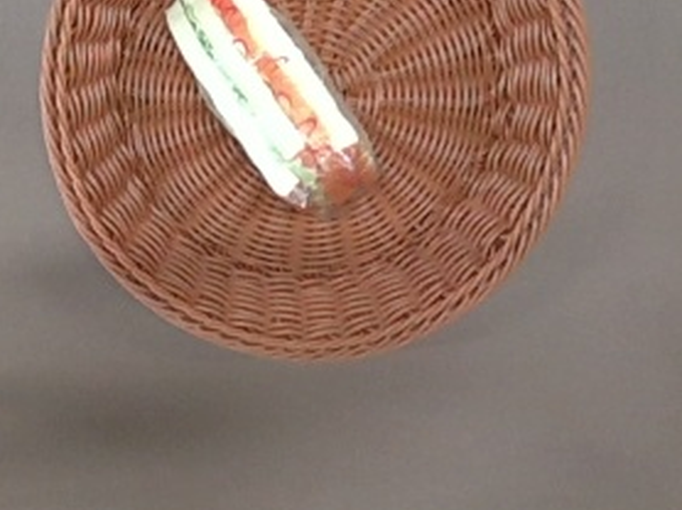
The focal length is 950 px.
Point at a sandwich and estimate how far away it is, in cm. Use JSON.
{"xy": [271, 87], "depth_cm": 46.4}
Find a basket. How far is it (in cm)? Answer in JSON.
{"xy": [160, 239], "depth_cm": 56.8}
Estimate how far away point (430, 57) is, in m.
0.538
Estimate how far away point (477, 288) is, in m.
0.537
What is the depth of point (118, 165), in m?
0.558
